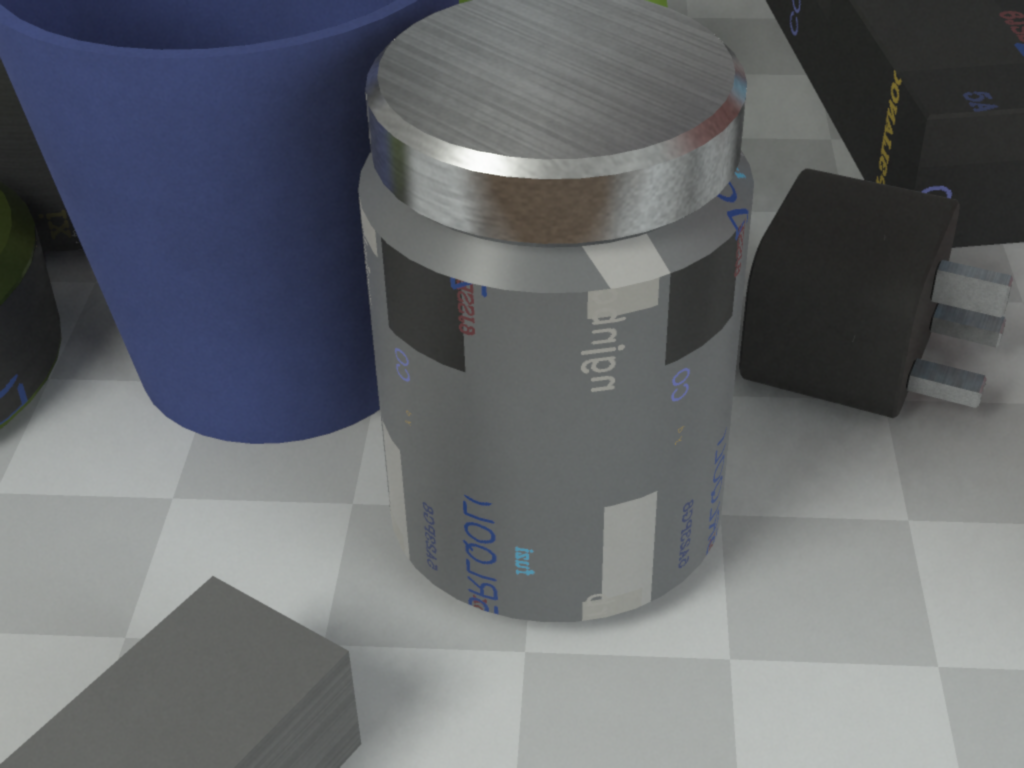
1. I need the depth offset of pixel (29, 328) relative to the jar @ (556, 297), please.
From the viewpoint, pixel (29, 328) is farther than the jar @ (556, 297) by approximately 9.4 cm.
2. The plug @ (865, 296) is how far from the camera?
The distance from the camera to the plug @ (865, 296) is 29.5 cm.
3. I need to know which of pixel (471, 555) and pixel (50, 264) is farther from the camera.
When pixel (471, 555) and pixel (50, 264) are compared by camera distance, the farther is pixel (50, 264).
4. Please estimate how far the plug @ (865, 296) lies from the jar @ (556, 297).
The distance separating the plug @ (865, 296) and the jar @ (556, 297) is roughly 9.9 cm.
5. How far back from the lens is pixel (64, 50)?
The distance from the camera to pixel (64, 50) is 24.5 cm.
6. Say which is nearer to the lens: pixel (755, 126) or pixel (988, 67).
Comparing pixel (755, 126) with pixel (988, 67), the nearer to the camera is pixel (988, 67).
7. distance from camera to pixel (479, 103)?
The camera's distance to pixel (479, 103) comes out to 22.3 cm.
